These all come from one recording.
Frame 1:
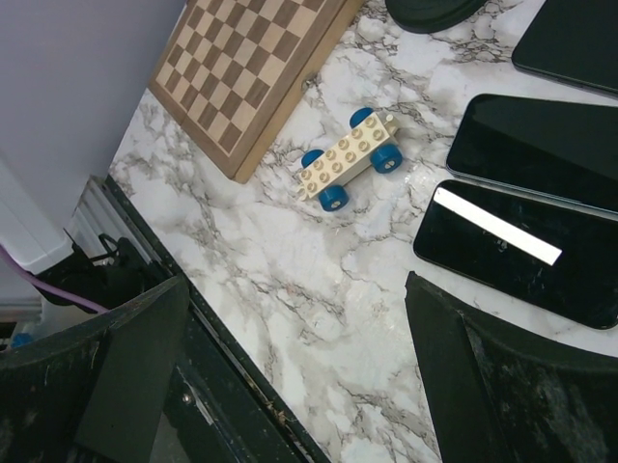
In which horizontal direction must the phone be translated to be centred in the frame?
left
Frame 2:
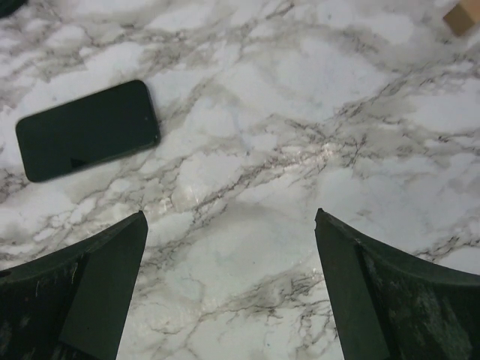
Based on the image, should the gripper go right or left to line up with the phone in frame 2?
left
